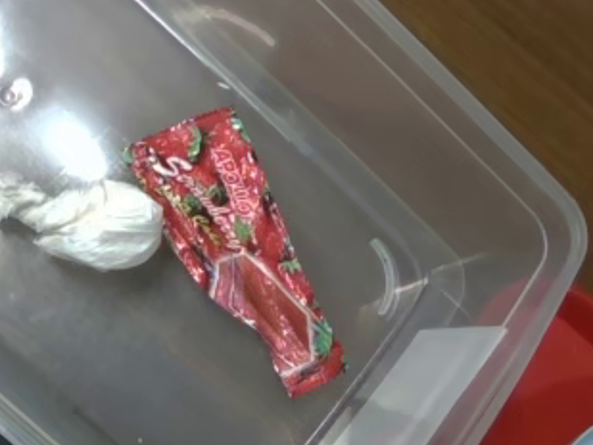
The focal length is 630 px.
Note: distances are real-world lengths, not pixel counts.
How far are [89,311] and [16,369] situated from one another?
0.038 metres

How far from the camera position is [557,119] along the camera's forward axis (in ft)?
1.249

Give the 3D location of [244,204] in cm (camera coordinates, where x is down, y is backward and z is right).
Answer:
(-0.8, -28.8, -2.4)

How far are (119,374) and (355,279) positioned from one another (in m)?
0.120

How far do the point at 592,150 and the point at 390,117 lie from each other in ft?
0.597

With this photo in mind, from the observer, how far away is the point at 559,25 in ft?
1.316

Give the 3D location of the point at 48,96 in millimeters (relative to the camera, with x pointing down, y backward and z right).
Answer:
(-58, -292, -115)

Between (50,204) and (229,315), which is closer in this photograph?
(50,204)

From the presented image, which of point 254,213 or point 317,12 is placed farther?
point 254,213

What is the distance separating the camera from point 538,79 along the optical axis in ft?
1.263

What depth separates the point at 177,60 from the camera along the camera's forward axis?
314mm

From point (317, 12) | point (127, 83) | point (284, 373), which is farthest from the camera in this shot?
point (127, 83)

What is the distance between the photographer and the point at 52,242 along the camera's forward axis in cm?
25.0

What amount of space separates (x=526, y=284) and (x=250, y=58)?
0.559 ft

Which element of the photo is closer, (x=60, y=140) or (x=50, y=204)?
(x=50, y=204)

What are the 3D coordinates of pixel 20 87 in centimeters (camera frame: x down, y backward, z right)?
(-6.2, -28.9, -12.7)

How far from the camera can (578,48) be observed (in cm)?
40.1

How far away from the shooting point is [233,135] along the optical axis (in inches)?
11.58

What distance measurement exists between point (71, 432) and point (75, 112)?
145mm

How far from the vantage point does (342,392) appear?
29.1cm

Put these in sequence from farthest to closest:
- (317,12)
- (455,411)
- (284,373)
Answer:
(284,373)
(317,12)
(455,411)

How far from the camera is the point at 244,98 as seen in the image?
31.7cm

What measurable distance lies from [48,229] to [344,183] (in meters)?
0.143
